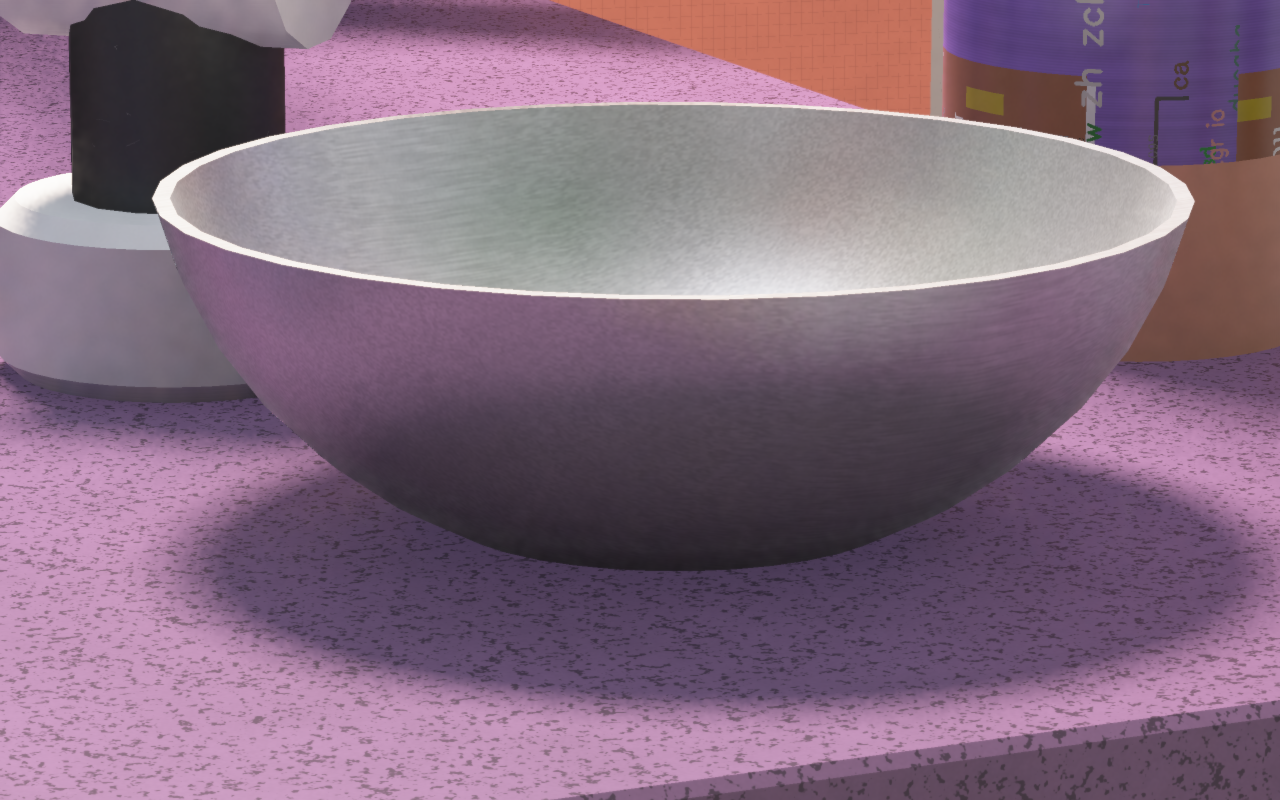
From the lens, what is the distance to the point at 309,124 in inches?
51.74

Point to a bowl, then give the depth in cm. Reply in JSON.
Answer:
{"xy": [673, 378], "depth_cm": 84.0}

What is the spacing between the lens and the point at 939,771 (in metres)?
0.794

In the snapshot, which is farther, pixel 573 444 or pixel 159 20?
pixel 159 20

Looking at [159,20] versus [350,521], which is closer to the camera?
[350,521]

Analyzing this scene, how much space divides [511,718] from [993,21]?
28.8 centimetres

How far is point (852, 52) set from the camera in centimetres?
386.3

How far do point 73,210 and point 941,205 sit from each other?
6.73 inches

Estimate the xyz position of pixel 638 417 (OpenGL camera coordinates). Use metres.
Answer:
(0.000, -0.003, -0.846)

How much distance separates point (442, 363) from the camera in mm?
848

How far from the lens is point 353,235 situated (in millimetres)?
978

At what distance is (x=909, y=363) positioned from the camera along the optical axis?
0.848m

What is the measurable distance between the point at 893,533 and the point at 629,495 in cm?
6.5

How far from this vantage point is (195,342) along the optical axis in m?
1.010

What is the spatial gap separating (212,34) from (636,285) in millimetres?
97

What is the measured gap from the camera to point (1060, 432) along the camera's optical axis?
995 millimetres

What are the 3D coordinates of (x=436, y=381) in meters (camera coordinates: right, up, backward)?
(-0.033, 0.003, -0.852)

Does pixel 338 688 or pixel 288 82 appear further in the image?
pixel 288 82
